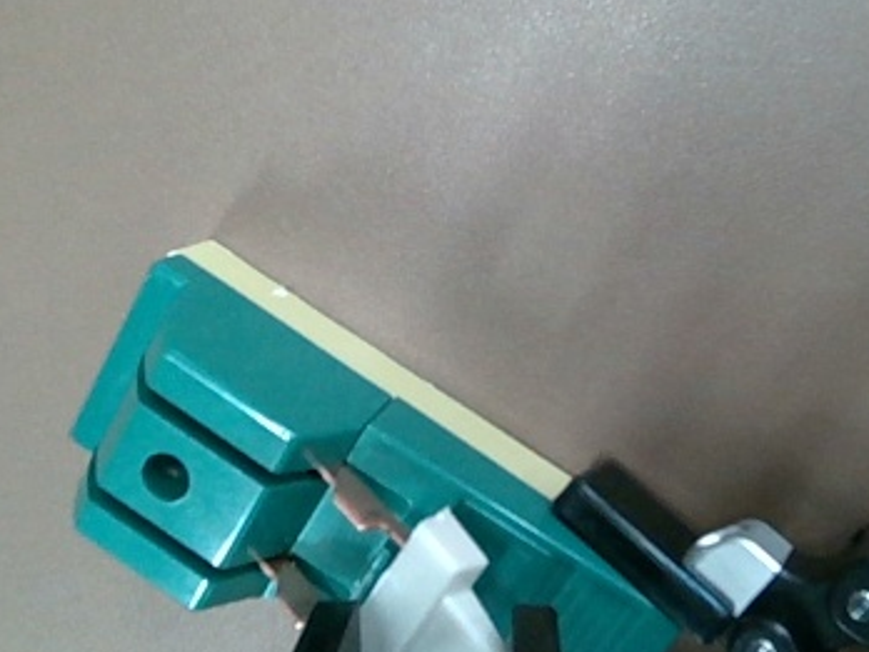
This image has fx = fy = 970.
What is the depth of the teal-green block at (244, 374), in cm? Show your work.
Physical size ≈ 3.8 cm
Endpoints: (166, 320), (348, 447)
Apparent size = √((348 - 166)² + (447 - 320)²) = 222 px
Distance from the camera = focal length · physical size / apparent size = 970 · 3.8 / 222 = 16.6 cm
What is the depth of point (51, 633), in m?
0.23
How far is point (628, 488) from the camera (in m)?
0.18
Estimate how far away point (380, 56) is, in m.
0.19
